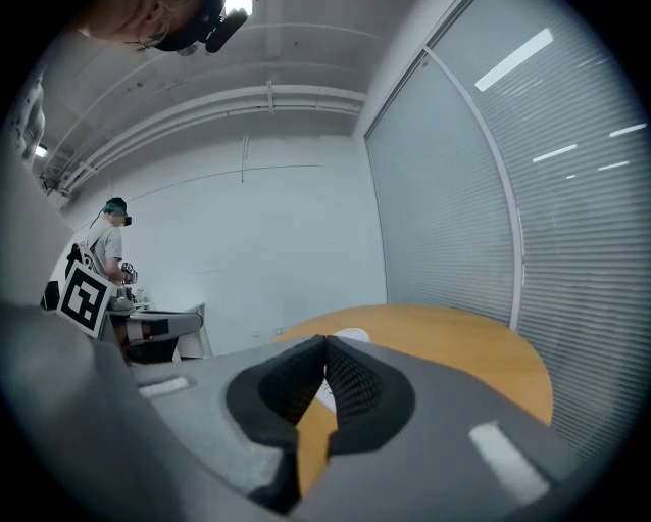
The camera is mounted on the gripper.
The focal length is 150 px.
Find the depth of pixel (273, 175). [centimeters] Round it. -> The camera is 156 cm from pixel (273, 175).
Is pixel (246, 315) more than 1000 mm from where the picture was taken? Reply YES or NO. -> YES.
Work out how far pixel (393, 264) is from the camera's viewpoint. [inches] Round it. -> Roughly 52 in.
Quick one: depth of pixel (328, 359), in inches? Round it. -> Close to 4 in.
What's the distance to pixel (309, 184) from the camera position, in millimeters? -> The camera is 1621 mm from pixel (309, 184).
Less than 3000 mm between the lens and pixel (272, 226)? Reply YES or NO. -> YES.
